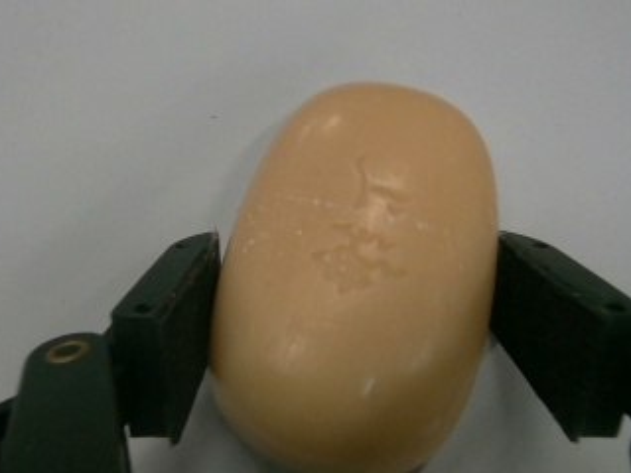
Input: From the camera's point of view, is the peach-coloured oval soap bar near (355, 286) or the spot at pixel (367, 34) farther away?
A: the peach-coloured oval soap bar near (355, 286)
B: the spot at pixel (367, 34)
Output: B
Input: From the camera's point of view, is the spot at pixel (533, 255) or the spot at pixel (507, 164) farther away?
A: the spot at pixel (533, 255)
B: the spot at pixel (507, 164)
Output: B
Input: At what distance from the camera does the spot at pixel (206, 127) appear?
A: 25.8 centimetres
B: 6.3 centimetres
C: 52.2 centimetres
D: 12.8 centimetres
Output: D
